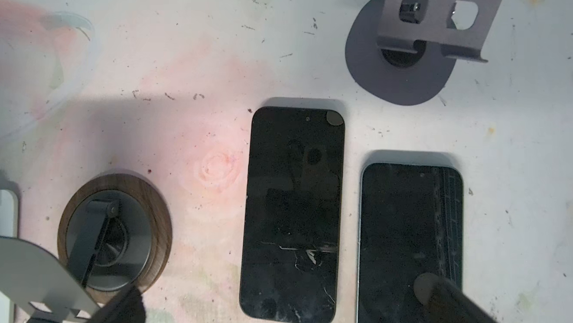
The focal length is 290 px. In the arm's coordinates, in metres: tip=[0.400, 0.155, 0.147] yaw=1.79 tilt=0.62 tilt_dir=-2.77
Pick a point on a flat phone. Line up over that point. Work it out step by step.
Flat phone: pixel (289, 217)
Where the gripper would land: (298, 225)
Error right in the picture ≈ -0.007 m
Error up in the picture ≈ 0.006 m
Picture right, in the arm's axes = (cos(yaw), sin(yaw)) = (cos(1.79), sin(1.79)) = (-0.217, 0.976)
Picture up, in the arm's axes = (-sin(yaw), cos(yaw)) = (-0.976, -0.217)
Move = error right × picture right + error up × picture up = -0.007 × (-0.217, 0.976) + 0.006 × (-0.976, -0.217) = (-0.004, -0.008) m
Goal = tip + move = (0.400, 0.155) + (-0.004, -0.008) = (0.396, 0.147) m
Distance to move = √((-0.004)² + (-0.008)²) = 0.009 m
Already lined up (within 0.02 m)? 0.009 < 0.02, so yes
